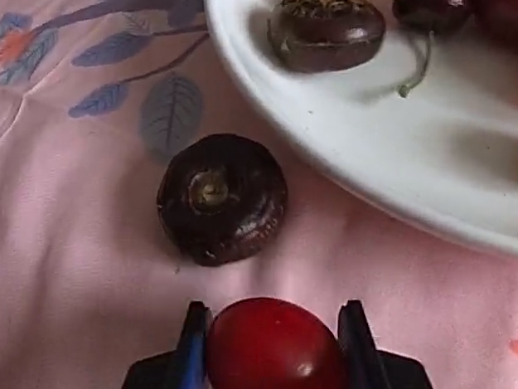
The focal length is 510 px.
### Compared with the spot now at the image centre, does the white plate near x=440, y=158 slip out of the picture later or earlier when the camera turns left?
earlier

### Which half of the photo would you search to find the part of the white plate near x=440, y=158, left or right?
right

